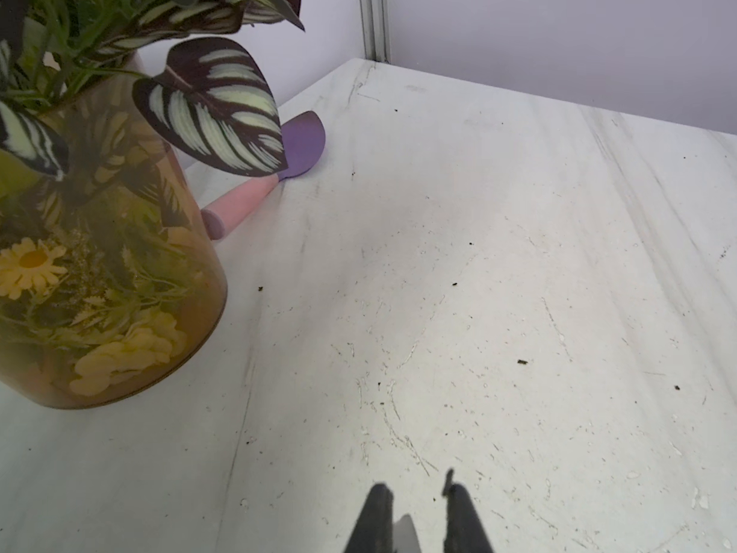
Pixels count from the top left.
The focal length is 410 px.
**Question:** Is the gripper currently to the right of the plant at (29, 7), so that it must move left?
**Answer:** Yes.

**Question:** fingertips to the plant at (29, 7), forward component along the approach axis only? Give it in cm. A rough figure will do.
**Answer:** 7 centimetres.

